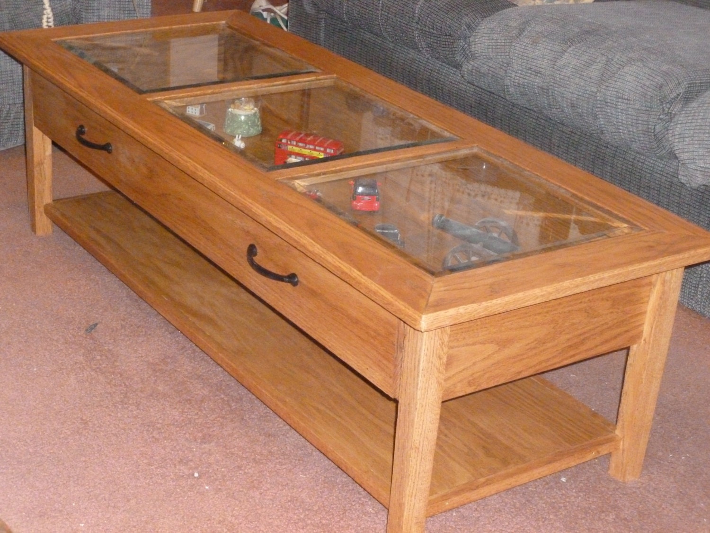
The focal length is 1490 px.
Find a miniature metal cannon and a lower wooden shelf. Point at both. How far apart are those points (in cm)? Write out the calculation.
Miniature metal cannon: at (481, 233), depth ≈ 203.4 cm
Lower wooden shelf: at (326, 383), depth ≈ 226.3 cm
Offset across the image ≈ 31.0 cm
Depth offset = 226.3 - 203.4 = 22.9 cm
Total distance = √(offset across the image² + depth offset²) = √(31.0² + 22.9²) = 38.5 cm
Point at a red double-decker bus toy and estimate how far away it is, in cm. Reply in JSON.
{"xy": [304, 147], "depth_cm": 226.3}
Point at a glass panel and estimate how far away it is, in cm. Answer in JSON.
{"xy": [461, 211], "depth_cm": 209.6}
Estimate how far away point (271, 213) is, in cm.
200.8
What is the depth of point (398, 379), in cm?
190.7
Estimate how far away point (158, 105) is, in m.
2.37
